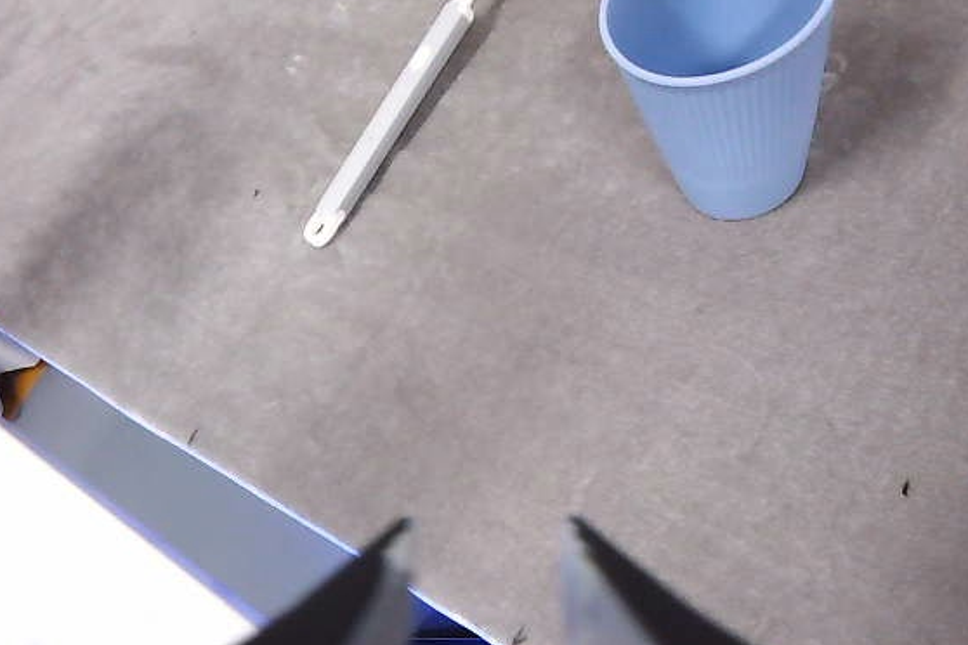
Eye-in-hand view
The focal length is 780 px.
> To close the gap between the blue cup at 717,51 and the handle at 448,28 by moving only the handle at 448,28, which way should the arm slide it in the image, right or left?
right
> If this photo were flipped top to bottom, would the blue cup at 717,51 appear to the right or left of the handle at 448,28?
right
